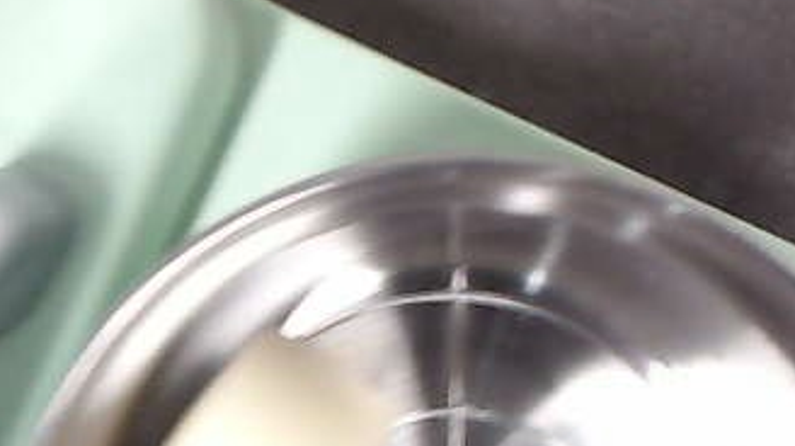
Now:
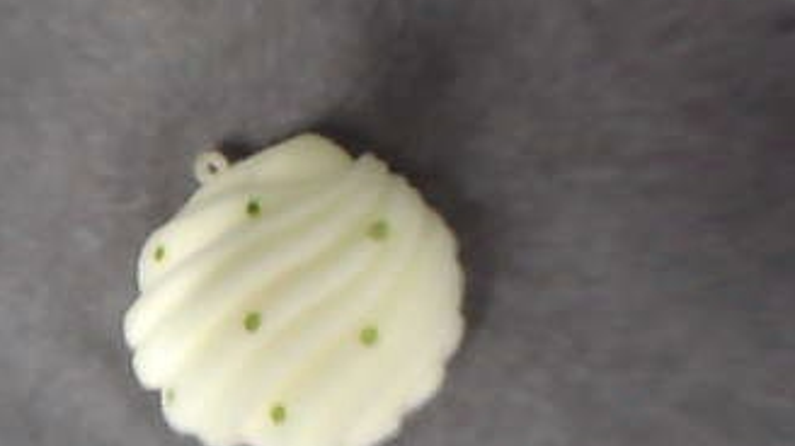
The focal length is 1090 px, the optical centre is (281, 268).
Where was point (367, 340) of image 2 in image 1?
out of view
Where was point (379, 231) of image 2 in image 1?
out of view
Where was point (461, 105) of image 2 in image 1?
out of view
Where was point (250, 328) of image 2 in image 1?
out of view
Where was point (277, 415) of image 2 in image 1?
out of view
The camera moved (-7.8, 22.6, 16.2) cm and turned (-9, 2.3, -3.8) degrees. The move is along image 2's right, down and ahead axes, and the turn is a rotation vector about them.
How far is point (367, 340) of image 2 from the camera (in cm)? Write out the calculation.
Match in image 1: out of view, so can't triangulate
Depth by eye ≈ 17.3 cm
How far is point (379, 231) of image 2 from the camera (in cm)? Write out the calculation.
Match in image 1: out of view, so can't triangulate
Depth by eye ≈ 17.4 cm
